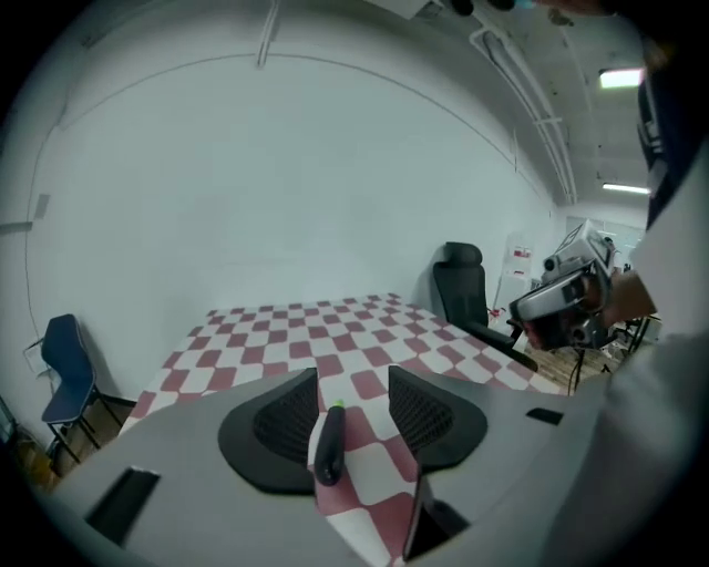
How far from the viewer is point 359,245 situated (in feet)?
2.774

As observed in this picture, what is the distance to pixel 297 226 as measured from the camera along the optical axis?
71.9cm

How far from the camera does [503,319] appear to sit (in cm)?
127.2

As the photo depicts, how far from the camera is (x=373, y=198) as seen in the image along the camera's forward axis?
31.73 inches

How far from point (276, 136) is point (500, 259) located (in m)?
2.078

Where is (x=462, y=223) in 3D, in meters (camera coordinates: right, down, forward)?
(0.792, -0.448, 1.071)

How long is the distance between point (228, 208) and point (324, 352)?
715 mm

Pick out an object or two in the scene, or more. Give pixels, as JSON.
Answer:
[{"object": "eggplant", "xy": [328, 442]}]

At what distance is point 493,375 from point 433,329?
275 mm

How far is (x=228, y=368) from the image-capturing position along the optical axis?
0.349 m

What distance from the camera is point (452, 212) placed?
3.321 feet

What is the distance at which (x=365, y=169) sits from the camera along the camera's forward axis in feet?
2.460

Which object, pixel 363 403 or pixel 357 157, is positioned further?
pixel 357 157

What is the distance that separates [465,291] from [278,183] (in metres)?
1.257

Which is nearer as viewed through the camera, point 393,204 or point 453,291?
point 393,204

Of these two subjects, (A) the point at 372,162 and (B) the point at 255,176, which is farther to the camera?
(A) the point at 372,162

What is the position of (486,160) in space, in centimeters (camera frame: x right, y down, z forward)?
(115.2, -108.5, 103.2)

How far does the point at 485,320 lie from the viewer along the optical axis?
1026 millimetres
